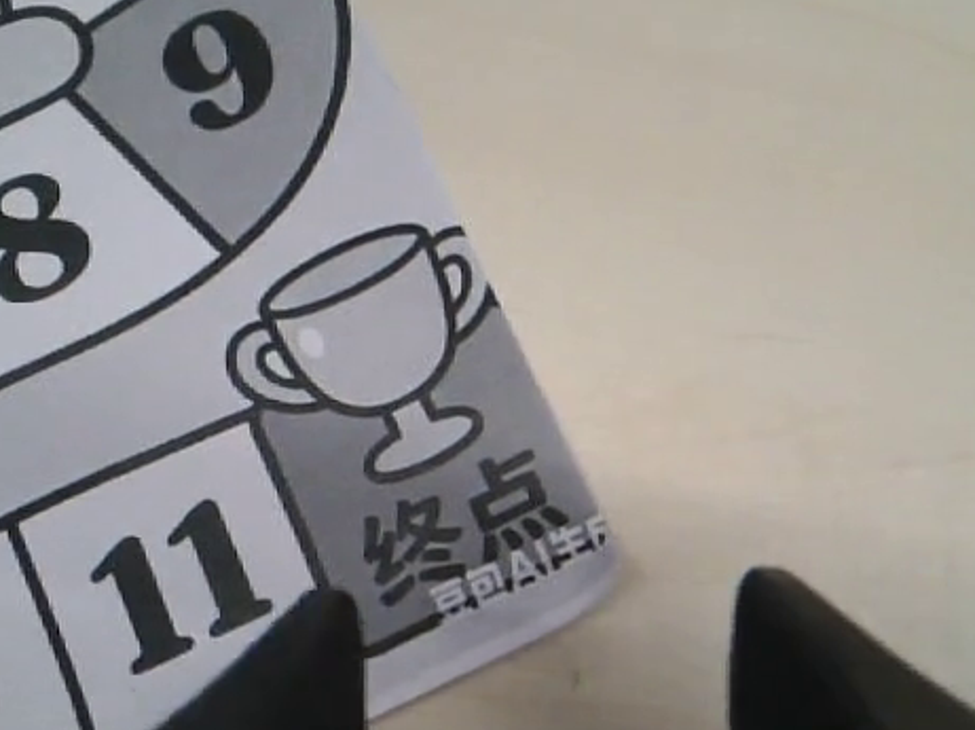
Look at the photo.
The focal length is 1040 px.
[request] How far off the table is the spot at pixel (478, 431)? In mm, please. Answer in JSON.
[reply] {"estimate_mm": 0}
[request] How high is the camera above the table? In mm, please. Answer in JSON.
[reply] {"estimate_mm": 176}
